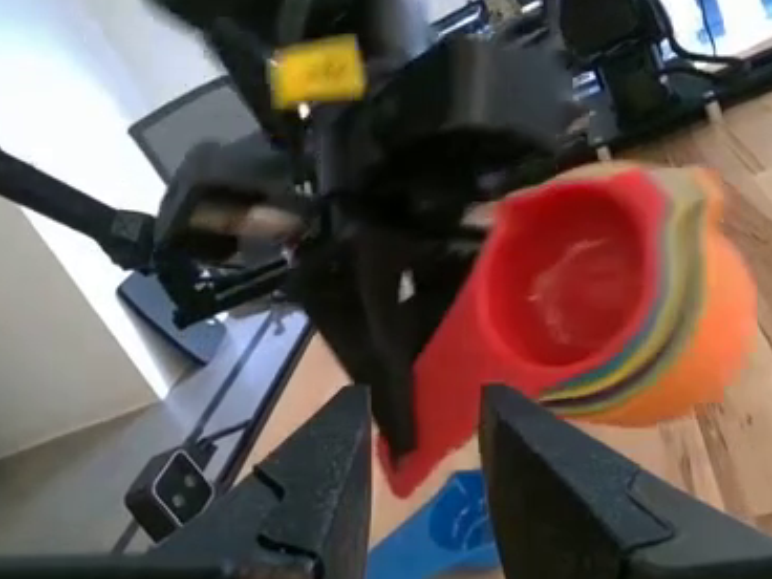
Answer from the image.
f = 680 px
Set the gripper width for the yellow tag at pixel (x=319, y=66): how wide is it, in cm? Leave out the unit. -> 2
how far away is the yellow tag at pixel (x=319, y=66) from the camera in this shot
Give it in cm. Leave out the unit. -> 26
